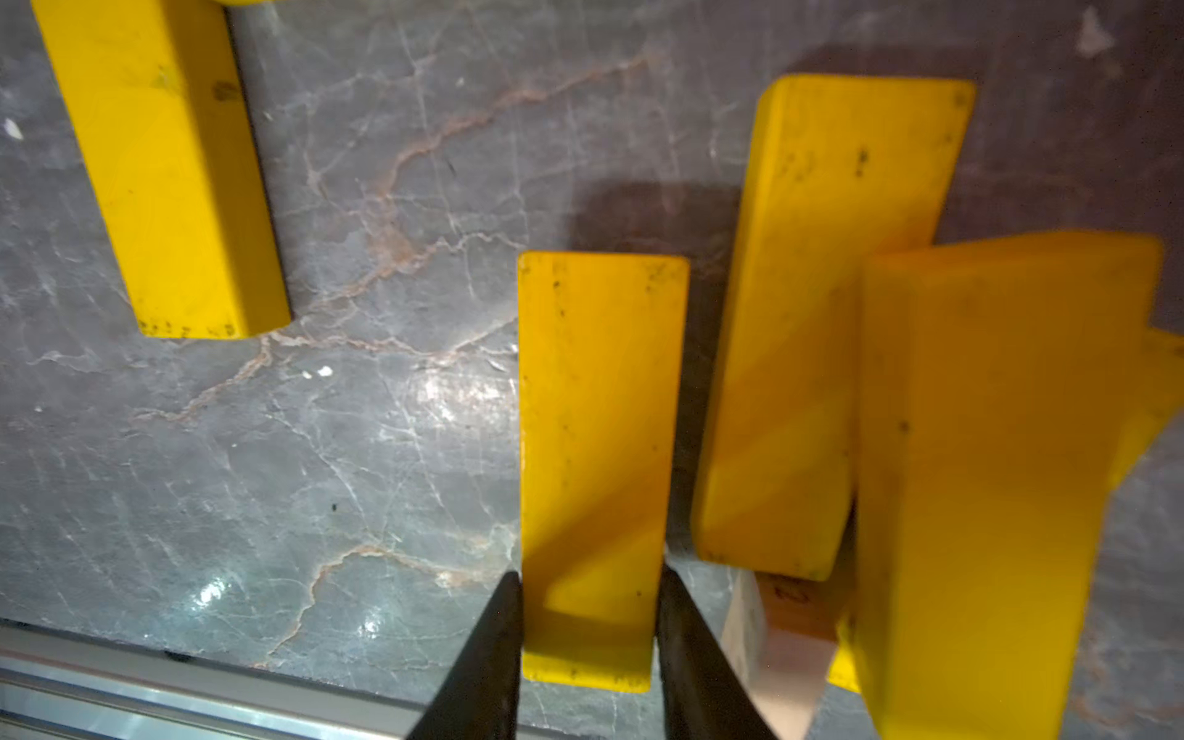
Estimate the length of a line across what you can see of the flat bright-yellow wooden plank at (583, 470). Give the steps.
True size ≈ 2.9 cm
Edges: (521, 467), (670, 475)
Size in the image = sqrt((670 - 521)^2 + (475 - 467)^2) = 149 px
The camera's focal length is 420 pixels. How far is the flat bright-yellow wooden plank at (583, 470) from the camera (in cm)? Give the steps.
Depth = focal length * true size / size in the image = 420 * 2.9 / 149 = 8.2 cm
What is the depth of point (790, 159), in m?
0.068
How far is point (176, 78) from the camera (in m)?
0.081
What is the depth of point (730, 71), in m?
0.079
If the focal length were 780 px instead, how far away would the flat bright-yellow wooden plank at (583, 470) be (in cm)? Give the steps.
Depth = focal length * true size / size in the image = 780 * 2.9 / 149 = 15.2 cm
